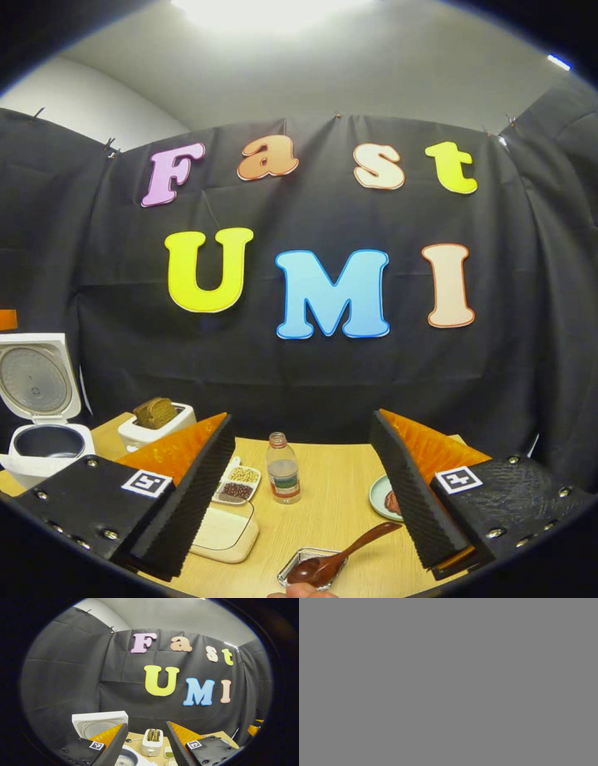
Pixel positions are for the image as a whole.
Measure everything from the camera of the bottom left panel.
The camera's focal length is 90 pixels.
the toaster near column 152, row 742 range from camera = 16.1 in
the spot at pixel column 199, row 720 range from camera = 30.0 in
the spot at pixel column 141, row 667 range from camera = 34.6 in
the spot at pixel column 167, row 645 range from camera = 34.8 in
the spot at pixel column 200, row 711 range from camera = 30.5 in
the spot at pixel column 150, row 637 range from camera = 36.1 in
